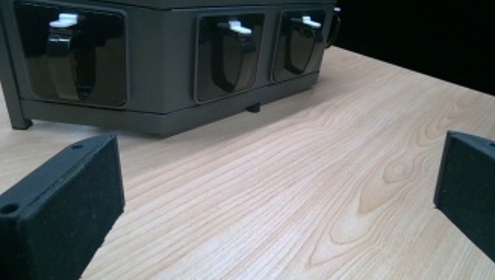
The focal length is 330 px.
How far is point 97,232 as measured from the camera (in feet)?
0.269

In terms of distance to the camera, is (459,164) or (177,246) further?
(177,246)

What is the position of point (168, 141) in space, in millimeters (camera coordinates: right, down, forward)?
(-83, 1, 347)

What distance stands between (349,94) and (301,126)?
14.9 centimetres

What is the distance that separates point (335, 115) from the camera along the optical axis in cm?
44.8

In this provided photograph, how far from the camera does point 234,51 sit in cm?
33.2

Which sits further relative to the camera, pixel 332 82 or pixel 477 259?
pixel 332 82

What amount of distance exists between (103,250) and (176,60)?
0.174 m

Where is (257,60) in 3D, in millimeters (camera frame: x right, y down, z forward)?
(12, -95, 384)

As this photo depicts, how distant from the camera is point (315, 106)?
1.519 ft

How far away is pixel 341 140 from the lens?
0.394 meters

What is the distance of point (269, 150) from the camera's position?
0.356m

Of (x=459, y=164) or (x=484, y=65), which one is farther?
(x=484, y=65)

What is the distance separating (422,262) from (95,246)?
24.5 centimetres

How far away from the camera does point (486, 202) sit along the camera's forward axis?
0.085 meters

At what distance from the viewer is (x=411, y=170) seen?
35.4cm

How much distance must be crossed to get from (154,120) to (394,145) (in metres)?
0.277
